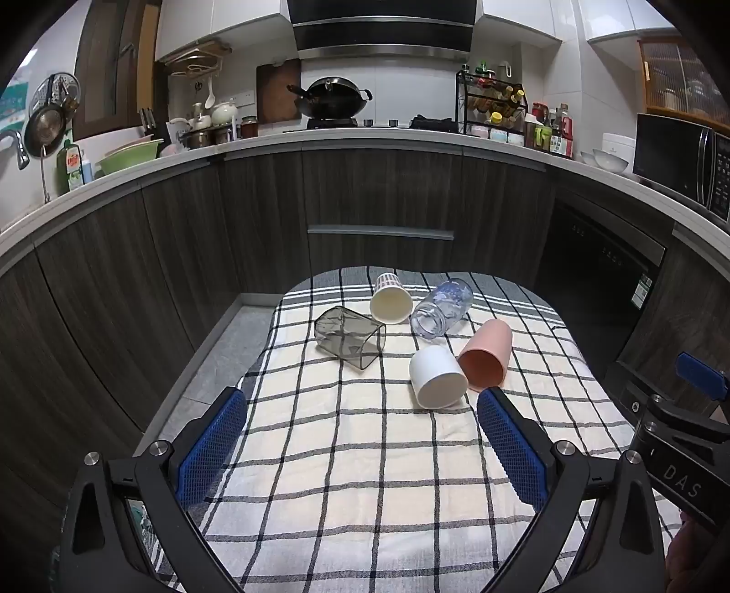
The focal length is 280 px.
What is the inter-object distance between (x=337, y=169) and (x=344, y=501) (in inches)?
40.50

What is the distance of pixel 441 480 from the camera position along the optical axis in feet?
0.87

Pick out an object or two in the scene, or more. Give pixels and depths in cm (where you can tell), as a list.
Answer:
- cream paper cup (390, 299): 48.2 cm
- pink cup (486, 355)
- spice rack (493, 105): 103.3 cm
- white cup (437, 377): 31.8 cm
- smoky square cup (349, 336): 39.9 cm
- wok (331, 98): 93.7 cm

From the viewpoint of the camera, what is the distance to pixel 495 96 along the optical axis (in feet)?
3.19

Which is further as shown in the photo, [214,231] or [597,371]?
[214,231]

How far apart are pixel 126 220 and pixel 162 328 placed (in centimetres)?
38.4

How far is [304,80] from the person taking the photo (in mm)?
1172

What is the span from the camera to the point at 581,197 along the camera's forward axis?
2.227 feet

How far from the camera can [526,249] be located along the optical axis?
1.04 metres

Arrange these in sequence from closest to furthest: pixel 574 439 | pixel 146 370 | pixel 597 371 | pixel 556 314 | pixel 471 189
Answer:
1. pixel 574 439
2. pixel 556 314
3. pixel 597 371
4. pixel 146 370
5. pixel 471 189

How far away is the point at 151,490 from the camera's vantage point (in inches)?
1.78

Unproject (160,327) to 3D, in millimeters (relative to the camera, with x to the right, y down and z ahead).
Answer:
(-672, 59, 768)

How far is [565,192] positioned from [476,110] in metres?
0.75

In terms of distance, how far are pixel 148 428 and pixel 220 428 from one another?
3.139 ft

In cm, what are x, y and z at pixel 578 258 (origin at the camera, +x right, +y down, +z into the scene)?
(75.2, -17.8, 74.2)

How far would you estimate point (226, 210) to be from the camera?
1096 mm

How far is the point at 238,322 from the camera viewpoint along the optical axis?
4.224 ft

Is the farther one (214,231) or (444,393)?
(214,231)
